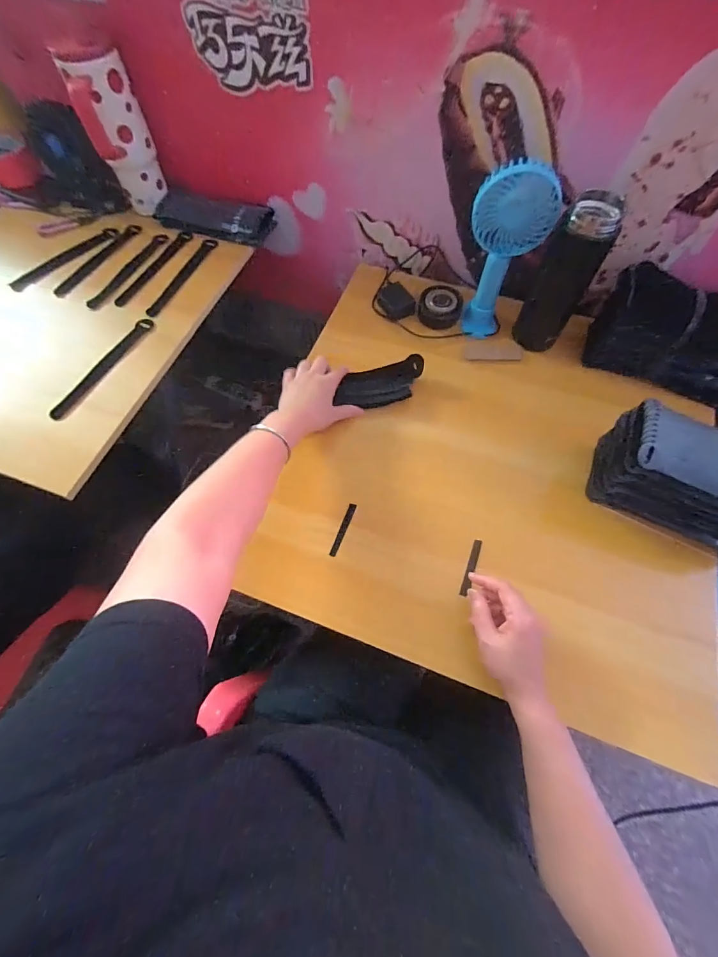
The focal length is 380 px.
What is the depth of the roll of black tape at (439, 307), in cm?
61.1
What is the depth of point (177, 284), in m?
0.620
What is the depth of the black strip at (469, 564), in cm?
46.1
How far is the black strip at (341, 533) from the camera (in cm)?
47.2
